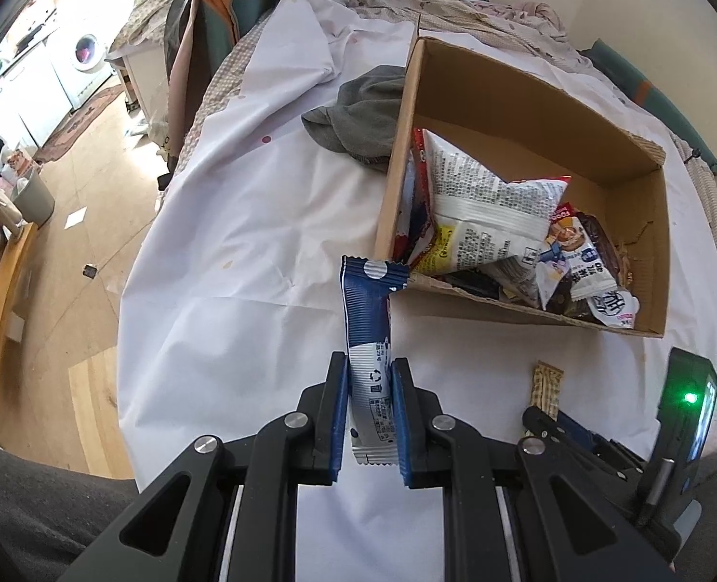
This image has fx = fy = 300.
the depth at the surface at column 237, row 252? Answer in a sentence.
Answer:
The surface at column 237, row 252 appears at a camera distance of 239 millimetres.
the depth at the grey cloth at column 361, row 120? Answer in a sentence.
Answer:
The grey cloth at column 361, row 120 appears at a camera distance of 274 millimetres.
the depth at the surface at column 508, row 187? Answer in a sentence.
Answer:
The surface at column 508, row 187 appears at a camera distance of 130 millimetres.
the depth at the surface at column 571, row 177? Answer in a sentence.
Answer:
The surface at column 571, row 177 appears at a camera distance of 258 millimetres.
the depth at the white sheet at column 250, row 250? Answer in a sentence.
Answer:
The white sheet at column 250, row 250 appears at a camera distance of 240 millimetres.
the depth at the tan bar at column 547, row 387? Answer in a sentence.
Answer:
The tan bar at column 547, row 387 appears at a camera distance of 211 millimetres.
